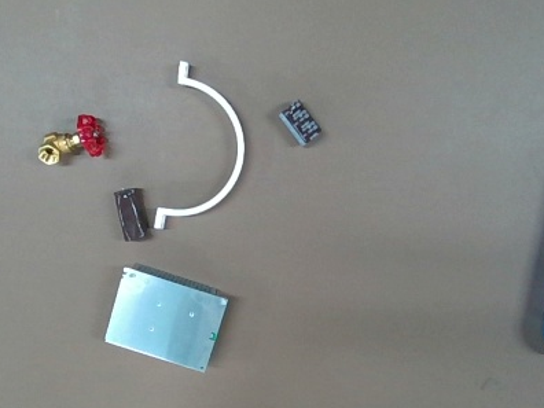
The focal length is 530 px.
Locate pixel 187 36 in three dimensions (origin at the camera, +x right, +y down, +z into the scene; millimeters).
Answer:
(-101, -198, 638)

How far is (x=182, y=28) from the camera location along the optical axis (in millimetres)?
637

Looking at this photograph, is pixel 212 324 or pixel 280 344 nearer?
pixel 212 324

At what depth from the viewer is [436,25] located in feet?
2.14

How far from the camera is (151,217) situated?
0.65m

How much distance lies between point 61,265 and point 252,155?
0.917 feet

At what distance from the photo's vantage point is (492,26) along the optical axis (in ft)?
2.15

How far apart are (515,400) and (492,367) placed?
0.179 ft

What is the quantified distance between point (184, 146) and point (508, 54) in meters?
0.39

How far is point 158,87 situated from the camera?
2.104 ft

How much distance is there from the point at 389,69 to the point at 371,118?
0.06 metres

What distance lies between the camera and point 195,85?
627 mm

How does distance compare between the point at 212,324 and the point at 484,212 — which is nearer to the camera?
the point at 212,324

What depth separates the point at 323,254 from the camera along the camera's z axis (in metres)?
0.67

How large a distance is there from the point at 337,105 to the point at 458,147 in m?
0.15

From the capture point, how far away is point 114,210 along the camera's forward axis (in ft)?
2.14

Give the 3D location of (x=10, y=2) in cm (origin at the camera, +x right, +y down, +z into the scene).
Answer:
(-31.4, -24.3, 62.3)

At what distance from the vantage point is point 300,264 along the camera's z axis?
66.7 cm

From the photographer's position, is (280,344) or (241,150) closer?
(241,150)

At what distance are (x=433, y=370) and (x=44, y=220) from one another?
529mm

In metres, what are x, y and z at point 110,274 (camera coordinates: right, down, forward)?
(-0.206, 0.089, 0.657)
